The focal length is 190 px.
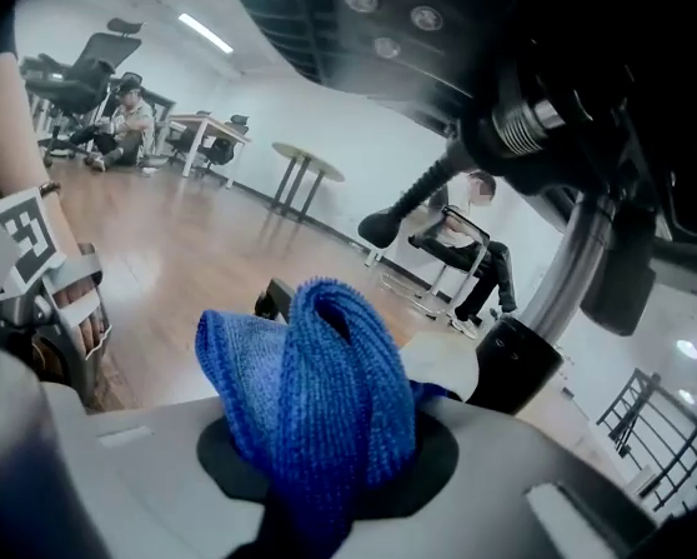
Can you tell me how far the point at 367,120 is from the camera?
2.241 m

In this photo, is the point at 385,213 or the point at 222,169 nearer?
the point at 385,213

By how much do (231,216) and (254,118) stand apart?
2.733m

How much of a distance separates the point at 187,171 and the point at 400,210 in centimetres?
263.5

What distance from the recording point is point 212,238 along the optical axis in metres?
0.617

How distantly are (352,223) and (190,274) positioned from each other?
238.7 cm

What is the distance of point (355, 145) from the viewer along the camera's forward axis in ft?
7.684

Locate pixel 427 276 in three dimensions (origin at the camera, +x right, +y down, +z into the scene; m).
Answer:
(1.091, -0.037, 2.517)

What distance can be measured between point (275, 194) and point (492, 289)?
2.782 meters

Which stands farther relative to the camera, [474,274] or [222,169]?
[222,169]

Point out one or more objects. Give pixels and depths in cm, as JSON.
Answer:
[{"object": "cloth", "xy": [309, 382], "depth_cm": 6.1}, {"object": "round table", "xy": [306, 163], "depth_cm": 199.3}]

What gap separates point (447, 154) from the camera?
121 mm

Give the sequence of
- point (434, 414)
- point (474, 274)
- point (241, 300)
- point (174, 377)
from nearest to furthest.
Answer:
point (434, 414), point (174, 377), point (241, 300), point (474, 274)

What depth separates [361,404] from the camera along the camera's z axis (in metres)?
0.061

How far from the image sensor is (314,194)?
2.451m

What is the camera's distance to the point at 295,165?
225.5 centimetres

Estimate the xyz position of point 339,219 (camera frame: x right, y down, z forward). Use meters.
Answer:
(-0.125, -0.842, 2.582)

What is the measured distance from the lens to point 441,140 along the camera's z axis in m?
2.178
